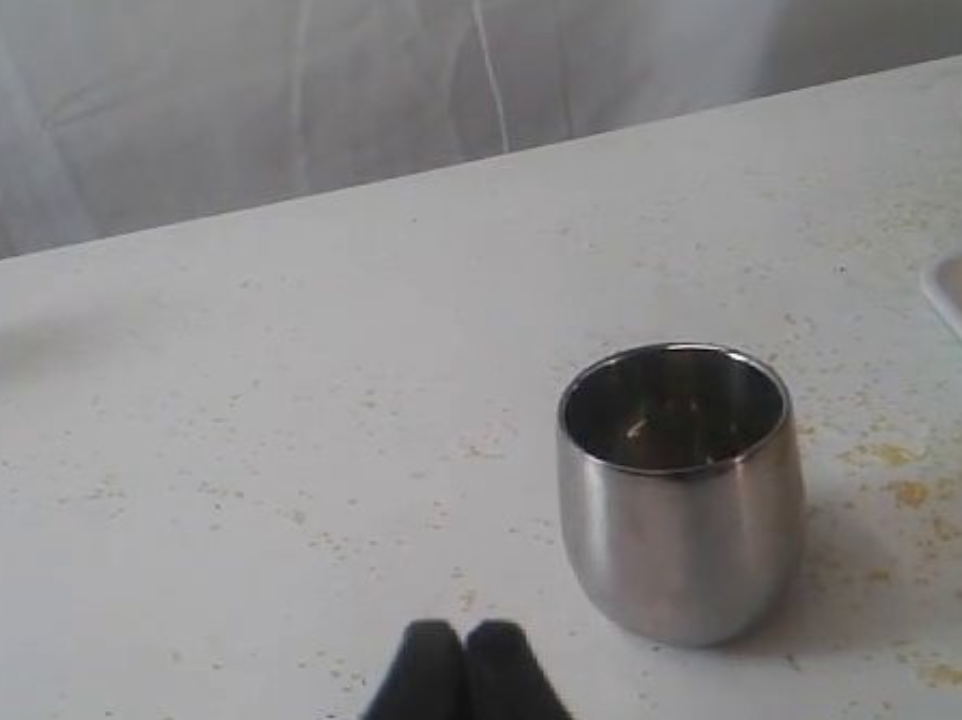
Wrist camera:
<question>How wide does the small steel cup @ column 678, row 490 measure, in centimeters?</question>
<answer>6.9cm</answer>
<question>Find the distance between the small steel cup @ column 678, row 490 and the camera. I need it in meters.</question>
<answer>0.282m</answer>
